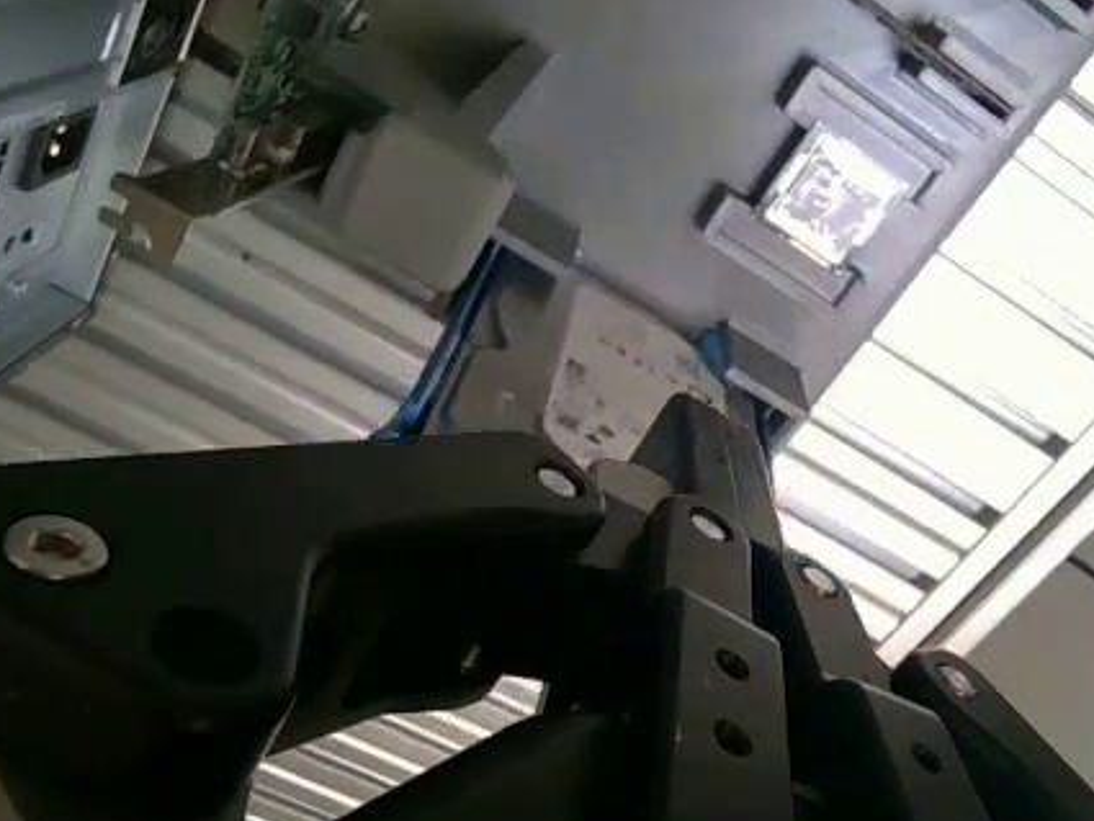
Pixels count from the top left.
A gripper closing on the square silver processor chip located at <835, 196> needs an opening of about 0.036 m.
